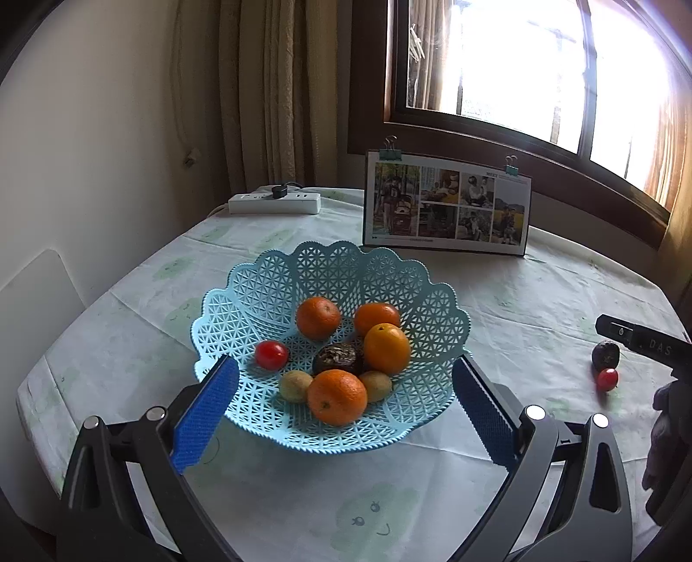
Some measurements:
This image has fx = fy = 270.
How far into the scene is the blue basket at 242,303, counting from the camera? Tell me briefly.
0.237 m, roughly.

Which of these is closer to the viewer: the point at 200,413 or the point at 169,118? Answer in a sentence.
That would be the point at 200,413.

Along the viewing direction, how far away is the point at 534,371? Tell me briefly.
Around 0.209 m.

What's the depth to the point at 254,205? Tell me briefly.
Roughly 0.487 m.

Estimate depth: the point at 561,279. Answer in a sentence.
The point at 561,279 sits about 0.342 m away.

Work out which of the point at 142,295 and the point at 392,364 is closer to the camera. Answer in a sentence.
It's the point at 392,364.

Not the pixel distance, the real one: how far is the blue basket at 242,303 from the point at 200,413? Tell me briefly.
0.172 m

